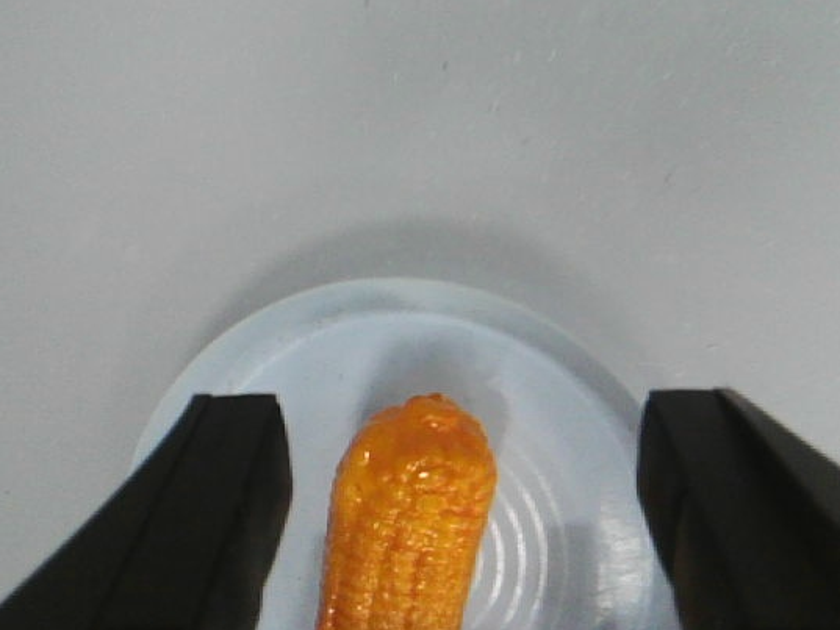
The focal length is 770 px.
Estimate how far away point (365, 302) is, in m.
0.25
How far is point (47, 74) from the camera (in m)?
0.26
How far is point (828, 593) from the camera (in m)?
0.07
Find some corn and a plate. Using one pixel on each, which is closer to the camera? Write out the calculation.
Corn: at (413, 486), depth ~ 20.9 cm
Plate: at (344, 350), depth ~ 25.2 cm
Compare the depths: 20.9 < 25.2
Closer to the camera: corn
